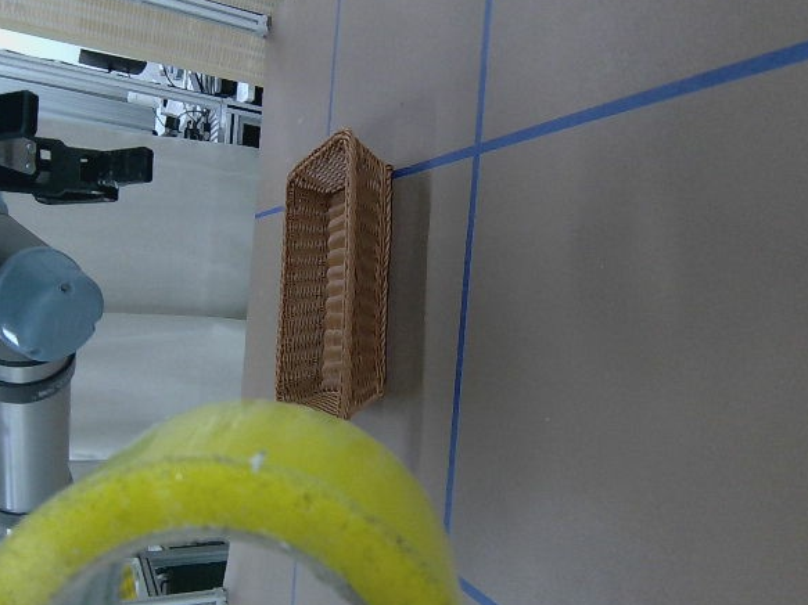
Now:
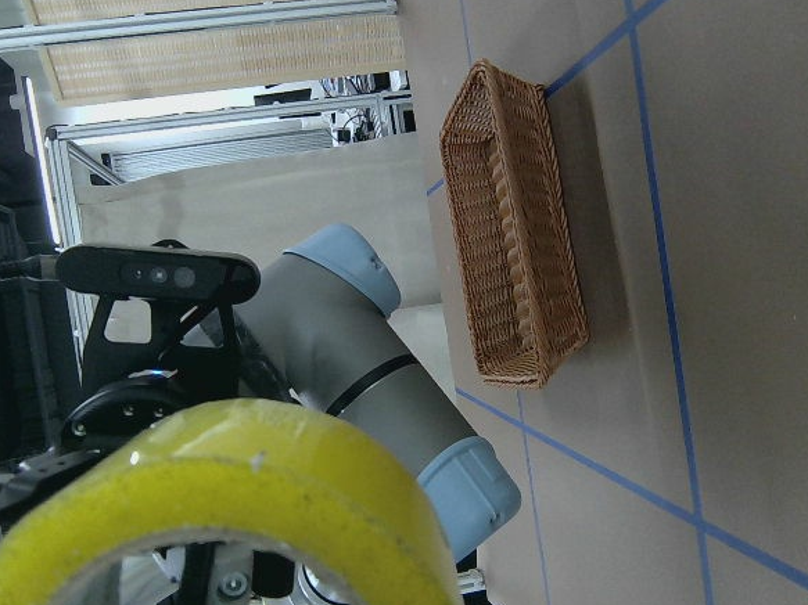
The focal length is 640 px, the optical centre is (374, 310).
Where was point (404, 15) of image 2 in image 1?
[272, 42]
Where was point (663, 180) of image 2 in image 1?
[474, 284]
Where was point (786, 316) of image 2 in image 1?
[542, 418]
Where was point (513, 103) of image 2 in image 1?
[366, 176]
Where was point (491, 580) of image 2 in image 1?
[235, 601]
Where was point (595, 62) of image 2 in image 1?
[441, 167]
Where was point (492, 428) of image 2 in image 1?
hidden
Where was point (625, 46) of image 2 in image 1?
[468, 166]
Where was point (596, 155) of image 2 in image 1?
[425, 243]
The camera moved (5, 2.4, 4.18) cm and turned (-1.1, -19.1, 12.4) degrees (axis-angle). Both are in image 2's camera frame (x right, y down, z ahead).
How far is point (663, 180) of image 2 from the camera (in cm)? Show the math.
In image 1: (474, 284)
Lens distortion: small
Without the rotation = (474, 284) rotated by (1.1, 19.1, -12.4) degrees = (702, 220)
Disparity in y = 220 - 180 = 40 px
Pixels from centre = 220 - 310 = -90 px
Depth = (focal length · move down - pixels from centre · move ahead) / disparity = (640 · 2.4 - (-90) · 4.18) / 40 = (1536 - (-376.2)) / 40 = 1912.2 / 40 = 47.8 cm
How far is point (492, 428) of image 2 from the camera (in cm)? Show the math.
In image 1: hidden, so can't triangulate
Estimated depth ≈ 104.6 cm
